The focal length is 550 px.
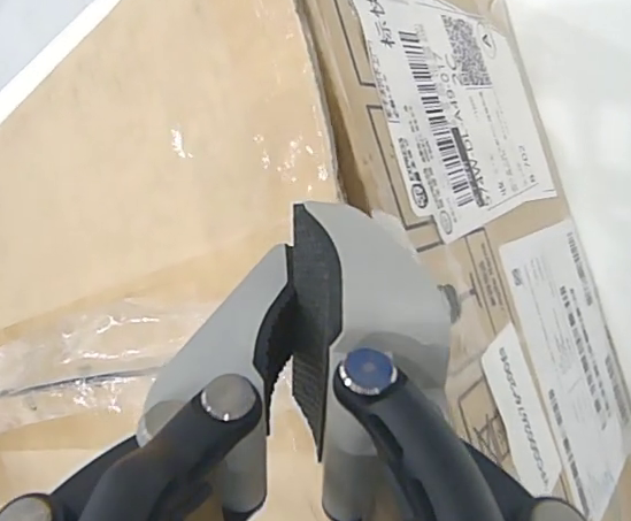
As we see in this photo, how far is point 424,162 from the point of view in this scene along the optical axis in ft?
0.517

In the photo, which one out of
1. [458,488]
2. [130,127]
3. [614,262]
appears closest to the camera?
[458,488]

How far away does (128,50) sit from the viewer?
181 mm

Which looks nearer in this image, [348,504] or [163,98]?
[348,504]

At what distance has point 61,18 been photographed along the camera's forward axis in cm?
147.4

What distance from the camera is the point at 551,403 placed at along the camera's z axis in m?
0.187

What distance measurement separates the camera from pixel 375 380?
0.243 ft

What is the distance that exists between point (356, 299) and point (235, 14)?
0.334 feet

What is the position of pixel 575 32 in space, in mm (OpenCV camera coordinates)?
(116, -99, 240)

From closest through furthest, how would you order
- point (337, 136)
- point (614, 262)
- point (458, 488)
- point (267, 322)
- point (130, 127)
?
point (458, 488), point (267, 322), point (337, 136), point (130, 127), point (614, 262)

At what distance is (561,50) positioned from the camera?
0.245 m

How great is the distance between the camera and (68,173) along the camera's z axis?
0.219 meters

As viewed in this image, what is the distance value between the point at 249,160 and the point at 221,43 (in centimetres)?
3.5

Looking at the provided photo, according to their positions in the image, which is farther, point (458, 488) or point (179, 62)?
point (179, 62)

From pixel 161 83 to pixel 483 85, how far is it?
118mm

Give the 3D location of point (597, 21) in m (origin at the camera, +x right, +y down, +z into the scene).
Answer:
(0.123, -0.102, 0.233)

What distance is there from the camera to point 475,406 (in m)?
0.149

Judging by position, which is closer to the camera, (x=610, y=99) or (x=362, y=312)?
(x=362, y=312)

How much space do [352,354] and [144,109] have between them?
0.137 meters

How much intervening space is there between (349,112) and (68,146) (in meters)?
0.133

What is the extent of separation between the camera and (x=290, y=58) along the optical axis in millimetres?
139

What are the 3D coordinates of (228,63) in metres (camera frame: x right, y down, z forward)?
(-0.025, -0.054, 0.154)
